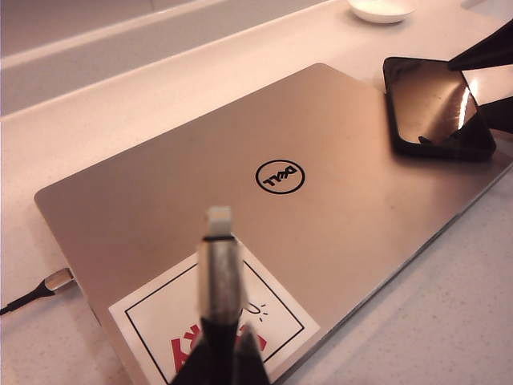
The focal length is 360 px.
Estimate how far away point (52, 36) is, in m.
0.397
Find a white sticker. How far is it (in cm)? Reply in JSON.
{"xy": [157, 317], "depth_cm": 21.8}
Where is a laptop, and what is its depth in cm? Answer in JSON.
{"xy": [333, 212], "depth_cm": 27.0}
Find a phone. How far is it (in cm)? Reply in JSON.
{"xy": [435, 119], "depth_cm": 33.0}
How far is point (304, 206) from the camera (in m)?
0.275
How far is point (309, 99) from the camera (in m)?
0.372
